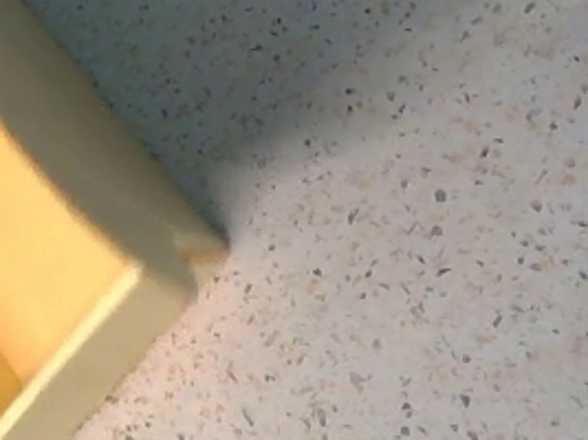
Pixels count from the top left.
> Tell me the distance between the camera and point [104, 62]. I need it in millimetres. No need to be exact.
317
> Could you estimate how far point [172, 326] is from the camera (millimetres)? No need to be exact.
299
> Who's closer to the camera, point [150, 357] or point [503, 183]?
point [503, 183]
> Compute the depth of point [16, 333] in camera coordinates. I need it in millimetres. No need to be exact.
336
> Can you tell how far point [254, 416] is from the camera (millimetres)? No need to be exact.
282
> Estimate the distance from the camera to point [366, 245]. I need it in millimetres. No need to be exact.
262
> What is the true 3D distance from point [150, 357] to point [366, 245] (millimetres)? No need to be exact.
91
